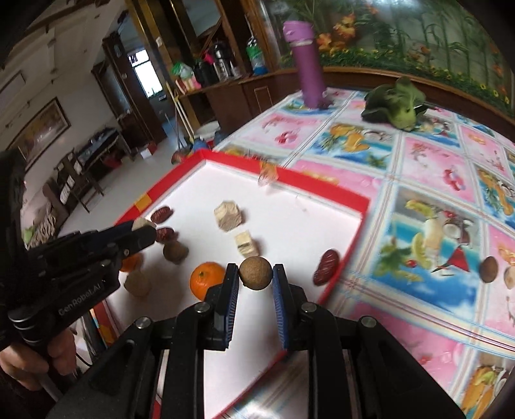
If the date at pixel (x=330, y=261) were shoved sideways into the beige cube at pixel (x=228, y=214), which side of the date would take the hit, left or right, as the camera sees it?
left
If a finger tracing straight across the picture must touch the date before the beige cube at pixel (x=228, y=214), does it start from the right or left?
right
